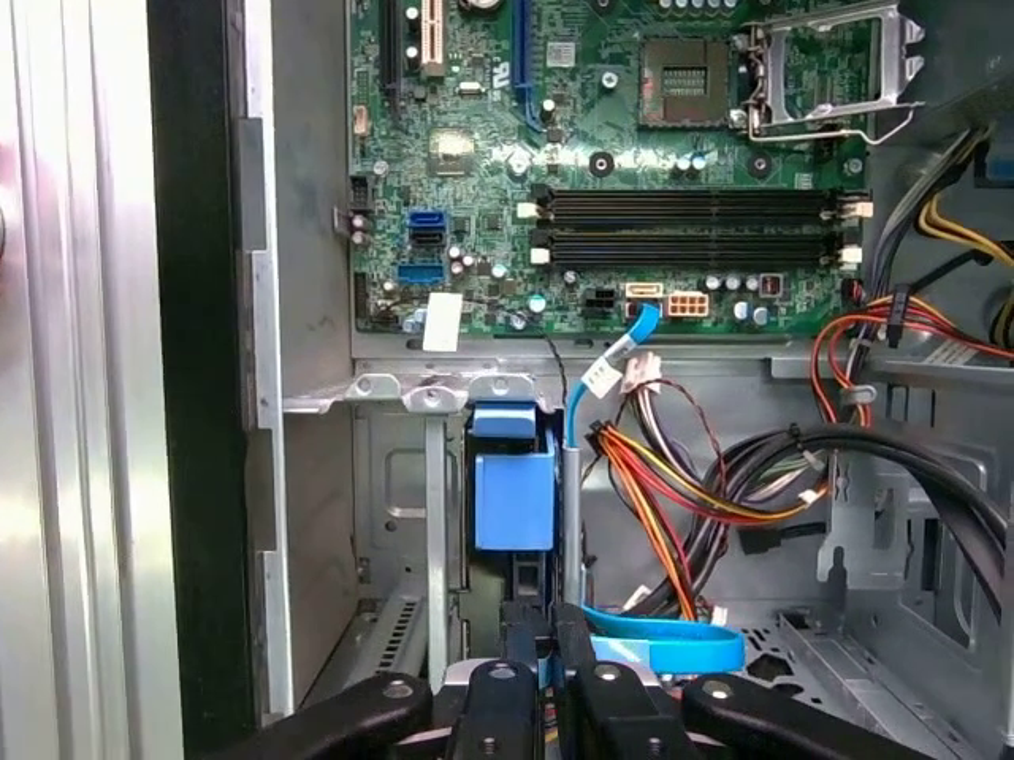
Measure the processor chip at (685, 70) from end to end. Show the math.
Real size ≈ 4.1 cm
Edges: (683, 128), (687, 39)
Apparent size = √((687 − 683)² + (128 − 39)²) = 89 px
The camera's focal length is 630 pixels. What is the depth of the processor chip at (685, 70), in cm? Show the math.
Depth = focal length × real size / apparent size = 630 × 4.1 / 89 = 29.0 cm
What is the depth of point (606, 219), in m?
0.291
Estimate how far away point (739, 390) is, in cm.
31.3
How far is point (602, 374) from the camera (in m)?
0.255
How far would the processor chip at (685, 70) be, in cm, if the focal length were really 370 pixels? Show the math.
Depth = focal length × real size / apparent size = 370 × 4.1 / 89 = 17.0 cm
